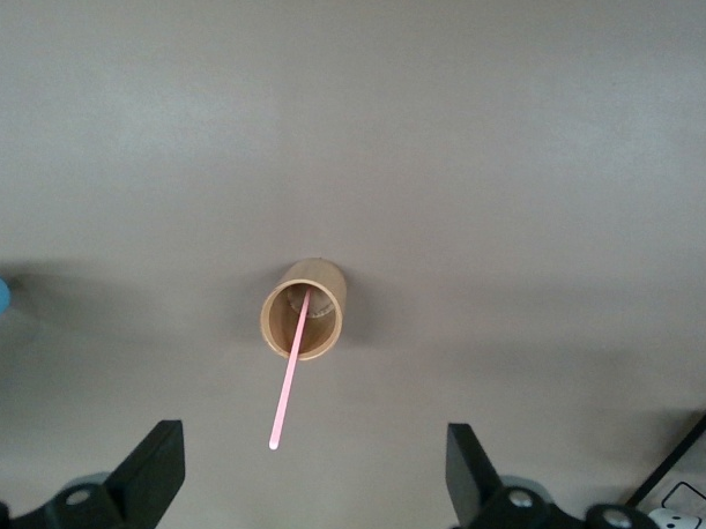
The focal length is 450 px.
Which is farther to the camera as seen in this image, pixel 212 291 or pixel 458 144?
pixel 212 291

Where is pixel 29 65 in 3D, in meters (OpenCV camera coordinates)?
(-0.373, -0.230, 0.511)

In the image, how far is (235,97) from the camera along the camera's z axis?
51.2cm

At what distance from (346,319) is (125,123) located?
1.151 feet

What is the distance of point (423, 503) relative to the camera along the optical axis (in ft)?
1.99

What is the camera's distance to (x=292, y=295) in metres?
0.54

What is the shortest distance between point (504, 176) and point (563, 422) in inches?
12.94

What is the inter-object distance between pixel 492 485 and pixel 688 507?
0.67m

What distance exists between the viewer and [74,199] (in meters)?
0.54

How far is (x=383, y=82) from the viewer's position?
50.5 cm

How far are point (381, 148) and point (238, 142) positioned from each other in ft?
0.55

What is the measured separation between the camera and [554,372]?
1.856 ft

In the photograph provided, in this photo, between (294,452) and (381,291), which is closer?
(381,291)

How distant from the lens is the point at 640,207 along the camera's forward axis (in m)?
0.52

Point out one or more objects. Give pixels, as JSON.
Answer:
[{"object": "chopstick", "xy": [288, 384]}, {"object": "tan cup", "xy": [307, 308]}]

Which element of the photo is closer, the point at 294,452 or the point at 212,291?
the point at 212,291

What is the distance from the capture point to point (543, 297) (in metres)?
0.55

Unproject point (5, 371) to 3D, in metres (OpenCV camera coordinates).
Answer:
(-0.463, 0.143, 0.584)
